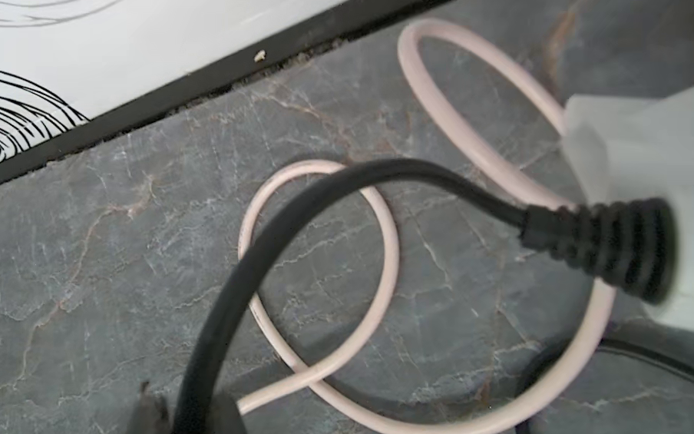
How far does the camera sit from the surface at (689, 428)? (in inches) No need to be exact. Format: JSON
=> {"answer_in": 10}
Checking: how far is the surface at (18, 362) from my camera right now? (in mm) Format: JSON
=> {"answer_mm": 392}
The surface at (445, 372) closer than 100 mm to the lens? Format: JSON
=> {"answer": false}
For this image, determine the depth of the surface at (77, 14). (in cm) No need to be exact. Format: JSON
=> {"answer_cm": 30}
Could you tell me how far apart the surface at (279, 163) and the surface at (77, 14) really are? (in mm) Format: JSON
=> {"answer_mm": 167}
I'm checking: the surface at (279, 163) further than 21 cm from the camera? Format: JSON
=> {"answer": true}
